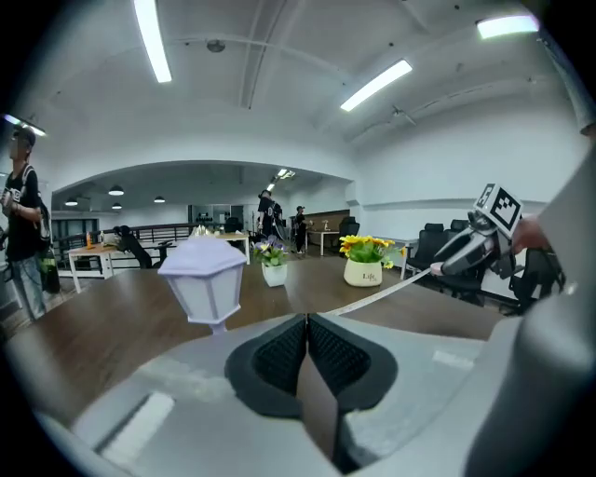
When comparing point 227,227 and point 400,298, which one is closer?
point 400,298

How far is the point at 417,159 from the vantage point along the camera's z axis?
193.0 cm

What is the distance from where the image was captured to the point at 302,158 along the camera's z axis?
265.6cm

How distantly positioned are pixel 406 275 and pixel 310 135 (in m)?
3.527

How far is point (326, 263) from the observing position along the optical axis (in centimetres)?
71.3

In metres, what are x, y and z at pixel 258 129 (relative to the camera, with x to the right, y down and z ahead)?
(-0.841, -2.205, 2.226)

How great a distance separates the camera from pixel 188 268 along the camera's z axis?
7.9 centimetres

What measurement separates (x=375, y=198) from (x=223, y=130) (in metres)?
3.457

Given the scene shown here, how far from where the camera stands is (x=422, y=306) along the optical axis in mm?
275

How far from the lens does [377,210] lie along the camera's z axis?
3032mm

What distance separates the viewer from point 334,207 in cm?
431.1

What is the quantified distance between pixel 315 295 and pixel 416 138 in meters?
3.312

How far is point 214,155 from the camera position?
2025mm

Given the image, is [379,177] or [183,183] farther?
[183,183]

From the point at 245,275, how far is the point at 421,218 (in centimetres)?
304.7

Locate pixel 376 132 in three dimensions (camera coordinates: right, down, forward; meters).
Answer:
(1.631, -2.389, 2.378)

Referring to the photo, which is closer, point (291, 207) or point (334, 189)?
point (334, 189)
